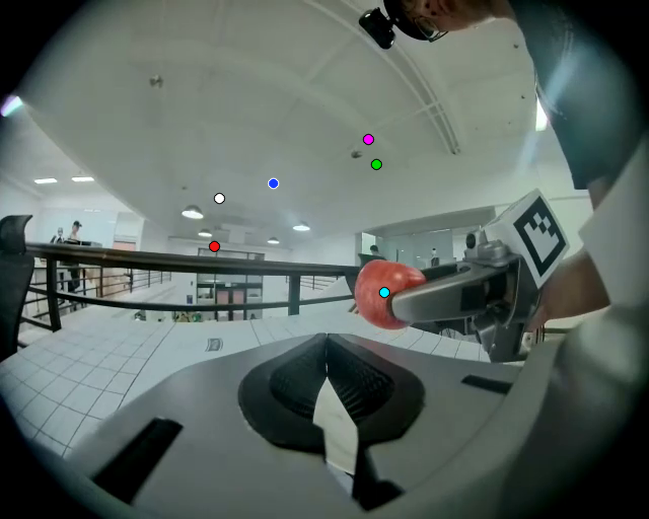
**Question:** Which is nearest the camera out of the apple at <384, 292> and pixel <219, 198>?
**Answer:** apple at <384, 292>

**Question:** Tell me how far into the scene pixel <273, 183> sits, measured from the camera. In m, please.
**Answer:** 4.01

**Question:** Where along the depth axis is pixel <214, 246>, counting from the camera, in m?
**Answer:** 5.33

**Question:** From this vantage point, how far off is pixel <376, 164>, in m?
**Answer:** 3.32

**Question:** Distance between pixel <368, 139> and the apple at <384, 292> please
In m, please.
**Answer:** 3.47

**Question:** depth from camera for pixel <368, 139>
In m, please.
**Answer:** 2.52

